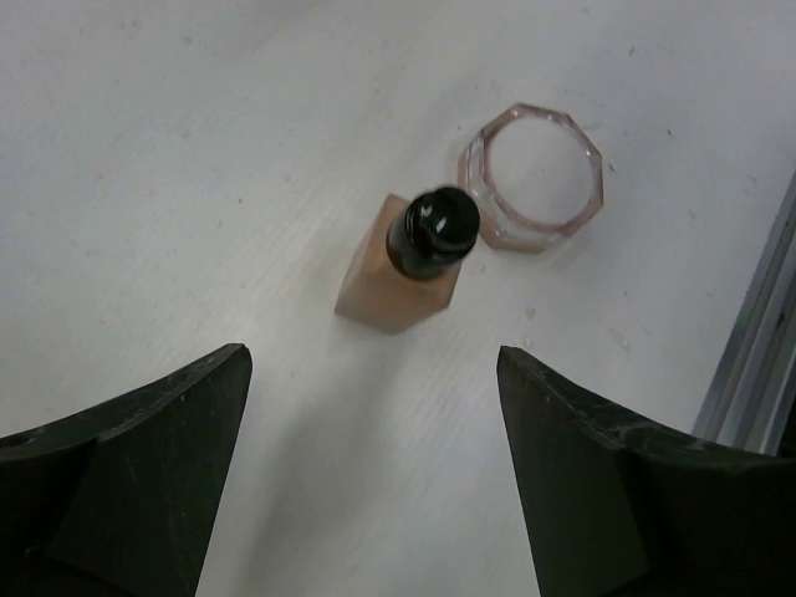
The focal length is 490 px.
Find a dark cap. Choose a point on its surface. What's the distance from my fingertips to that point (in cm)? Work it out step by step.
Where the fingertips would meet: at (371, 358), depth ≈ 14.9 cm
Dark cap: at (435, 233), depth ≈ 13.0 cm
Ahead = object depth − fingertip depth = 13.0 − 14.9 = -1.9 cm
Right of the fingertips ≈ 1.8 cm
Down from the fingertips ≈ -3.5 cm
Total distance = √(ahead² + right² + down²) = √((-1.9)² + 1.8² + (-3.5)²) = 4.4 cm
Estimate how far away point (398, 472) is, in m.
0.209
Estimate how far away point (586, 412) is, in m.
0.092
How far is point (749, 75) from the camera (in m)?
0.313
